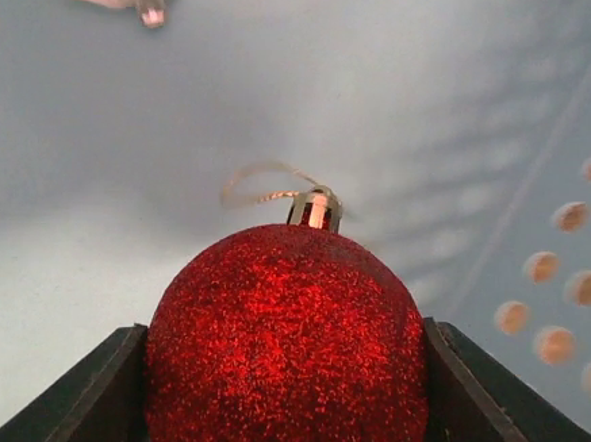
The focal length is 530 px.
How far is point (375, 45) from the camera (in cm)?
14.9
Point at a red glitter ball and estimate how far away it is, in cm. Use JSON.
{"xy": [284, 360], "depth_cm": 7.5}
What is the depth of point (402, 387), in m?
0.08
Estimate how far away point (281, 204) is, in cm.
14.9
